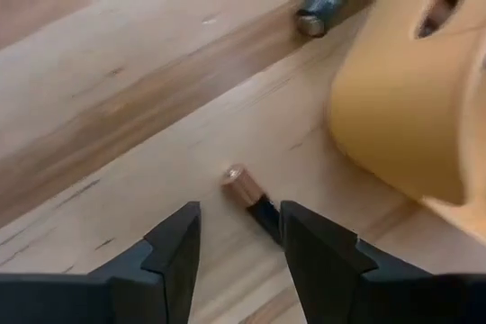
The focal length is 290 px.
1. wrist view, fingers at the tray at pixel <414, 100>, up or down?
Up.
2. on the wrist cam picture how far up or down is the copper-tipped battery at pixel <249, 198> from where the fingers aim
6 millimeters up.
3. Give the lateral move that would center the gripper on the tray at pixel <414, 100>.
39 millimeters right.
